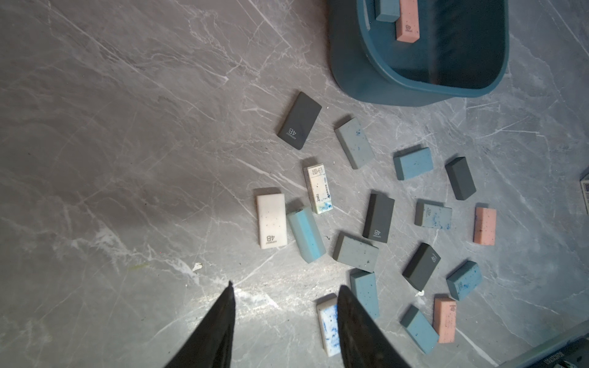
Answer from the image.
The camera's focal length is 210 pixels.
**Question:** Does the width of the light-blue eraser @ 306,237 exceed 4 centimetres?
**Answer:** no

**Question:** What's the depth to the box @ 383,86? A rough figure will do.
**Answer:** 17 centimetres

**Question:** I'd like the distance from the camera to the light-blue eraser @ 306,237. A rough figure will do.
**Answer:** 19 centimetres

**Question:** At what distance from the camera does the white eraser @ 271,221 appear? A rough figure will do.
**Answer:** 18 centimetres

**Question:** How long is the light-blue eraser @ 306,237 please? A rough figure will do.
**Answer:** 5 centimetres

